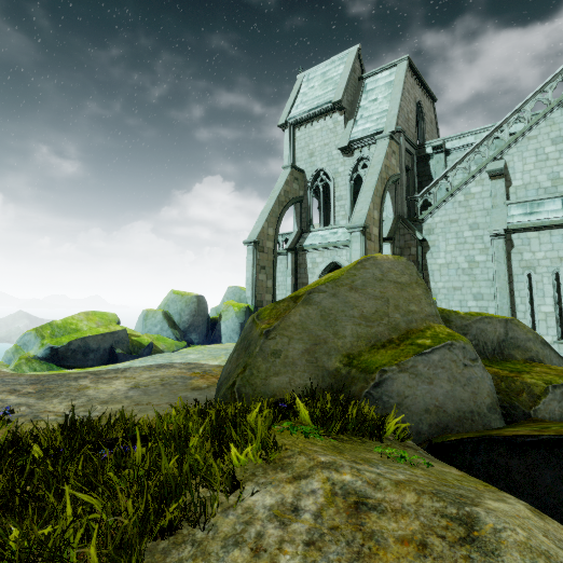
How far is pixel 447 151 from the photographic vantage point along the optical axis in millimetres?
21469

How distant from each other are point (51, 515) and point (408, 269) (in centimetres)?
797

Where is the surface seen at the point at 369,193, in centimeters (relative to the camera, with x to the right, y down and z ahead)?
(442, -448, 1724)

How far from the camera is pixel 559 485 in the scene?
12.2 ft

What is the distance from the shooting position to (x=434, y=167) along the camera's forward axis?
21.8m

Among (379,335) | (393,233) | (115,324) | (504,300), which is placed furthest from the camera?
(393,233)

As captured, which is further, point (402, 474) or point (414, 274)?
point (414, 274)

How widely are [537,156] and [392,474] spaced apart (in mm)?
19384

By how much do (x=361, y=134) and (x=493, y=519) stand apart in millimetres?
22394

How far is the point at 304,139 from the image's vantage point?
24767mm

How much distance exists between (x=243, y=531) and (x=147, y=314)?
15424 millimetres

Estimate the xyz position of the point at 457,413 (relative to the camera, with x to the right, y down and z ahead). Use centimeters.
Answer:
(302, 224, 621)

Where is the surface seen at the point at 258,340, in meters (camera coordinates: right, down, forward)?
(-0.48, 1.17, 7.13)

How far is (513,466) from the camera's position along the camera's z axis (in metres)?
4.05

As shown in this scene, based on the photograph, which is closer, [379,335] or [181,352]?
[379,335]

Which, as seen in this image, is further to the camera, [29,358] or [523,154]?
[523,154]

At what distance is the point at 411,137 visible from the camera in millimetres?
22746

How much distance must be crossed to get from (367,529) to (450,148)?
2359 centimetres

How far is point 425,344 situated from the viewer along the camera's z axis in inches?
266

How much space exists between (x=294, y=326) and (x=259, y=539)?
5161 millimetres

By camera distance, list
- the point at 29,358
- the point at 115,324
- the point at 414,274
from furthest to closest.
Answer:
the point at 115,324, the point at 29,358, the point at 414,274

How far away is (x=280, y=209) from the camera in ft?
73.8

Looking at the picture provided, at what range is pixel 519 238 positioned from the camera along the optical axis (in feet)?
53.0
